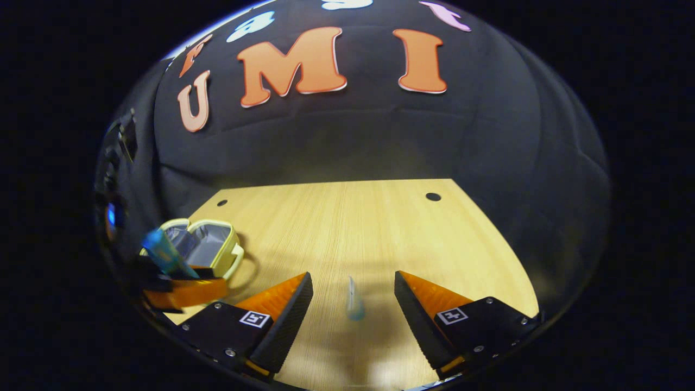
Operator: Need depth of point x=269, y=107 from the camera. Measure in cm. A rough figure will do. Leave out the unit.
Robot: 47
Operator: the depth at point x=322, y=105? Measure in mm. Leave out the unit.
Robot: 472
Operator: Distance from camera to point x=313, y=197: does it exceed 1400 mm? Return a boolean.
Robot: False
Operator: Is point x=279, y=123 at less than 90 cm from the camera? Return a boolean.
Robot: True
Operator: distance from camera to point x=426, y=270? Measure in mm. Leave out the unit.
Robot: 299
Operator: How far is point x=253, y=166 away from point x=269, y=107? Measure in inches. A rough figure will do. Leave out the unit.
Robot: 11
